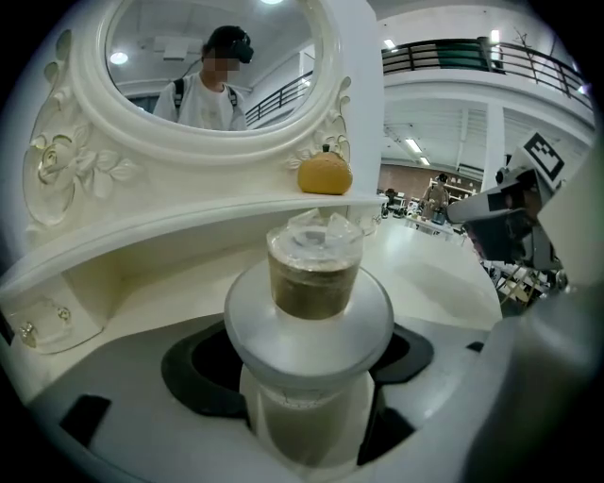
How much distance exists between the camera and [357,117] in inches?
14.05

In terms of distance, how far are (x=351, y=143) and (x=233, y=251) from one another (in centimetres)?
43.8

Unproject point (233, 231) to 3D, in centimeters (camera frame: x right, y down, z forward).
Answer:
(-11.3, -1.5, 21.9)

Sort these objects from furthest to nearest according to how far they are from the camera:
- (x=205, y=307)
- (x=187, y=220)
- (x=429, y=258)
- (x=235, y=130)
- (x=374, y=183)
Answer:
(x=374, y=183) > (x=429, y=258) > (x=235, y=130) > (x=205, y=307) > (x=187, y=220)

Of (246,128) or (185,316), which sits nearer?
(185,316)

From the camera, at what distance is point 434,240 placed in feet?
1.13

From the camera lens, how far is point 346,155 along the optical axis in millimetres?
350

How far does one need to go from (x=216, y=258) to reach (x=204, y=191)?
0.10 meters

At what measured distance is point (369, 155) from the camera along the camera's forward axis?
48.5 centimetres

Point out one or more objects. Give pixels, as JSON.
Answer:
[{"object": "small bottle", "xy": [314, 274]}, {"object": "oval mirror", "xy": [212, 66]}]

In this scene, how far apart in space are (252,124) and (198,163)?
5.03 inches

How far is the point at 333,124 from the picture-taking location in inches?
11.20

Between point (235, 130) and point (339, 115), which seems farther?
point (339, 115)

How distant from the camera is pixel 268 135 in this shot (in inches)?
7.95

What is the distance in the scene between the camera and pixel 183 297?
12.7cm

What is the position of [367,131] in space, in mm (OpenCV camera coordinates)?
(240, -405, 424)

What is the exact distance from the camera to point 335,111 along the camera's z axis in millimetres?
270
